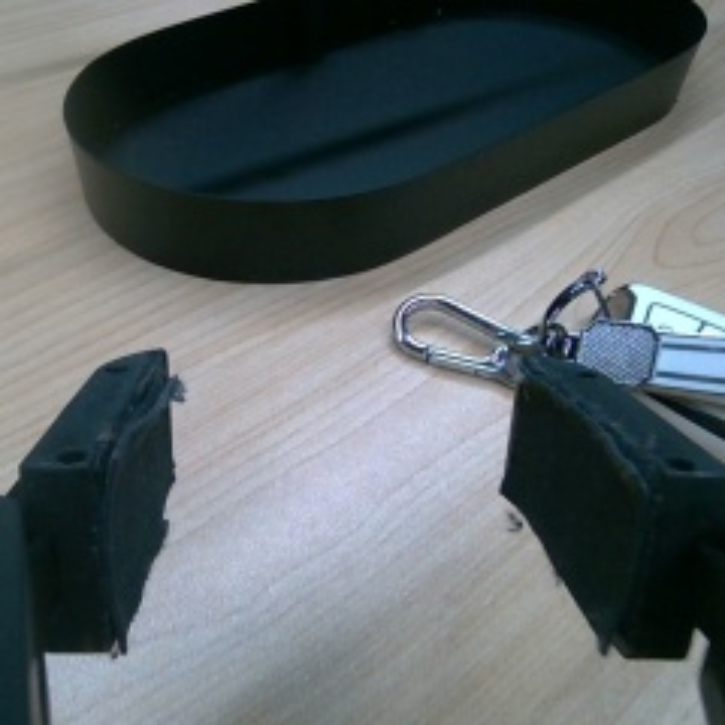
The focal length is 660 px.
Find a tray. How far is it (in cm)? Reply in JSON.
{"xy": [303, 131], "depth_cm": 27.5}
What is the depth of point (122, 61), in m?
0.269
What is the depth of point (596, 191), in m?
0.244
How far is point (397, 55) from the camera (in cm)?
32.9
